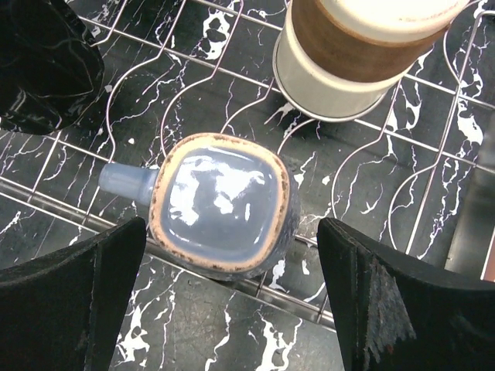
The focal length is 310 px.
**Question:** A curtain drawn sideways across the camera's view hides the brownish cup at (363, 46) sooner than the small grey cup at (220, 205). Was it drawn from the left or right?
**Answer:** Right.

**Question:** With only the camera's flash as light, would the small grey cup at (220, 205) receive less flash light than the black cup at (42, 62)?
**Answer:** No.

**Question:** Would the black cup at (42, 62) be cut away before the middle if you cropped the photo bit by bit from its left side?
**Answer:** Yes.

**Question:** For an arm entering from the right edge of the camera's view, which of the black cup at (42, 62) or the brownish cup at (363, 46) is first in line?
**Answer:** The brownish cup.

**Question:** If the photo is rotated 90 degrees clockwise, which ends up farther left: the black cup at (42, 62) or the small grey cup at (220, 205)?
**Answer:** The small grey cup.

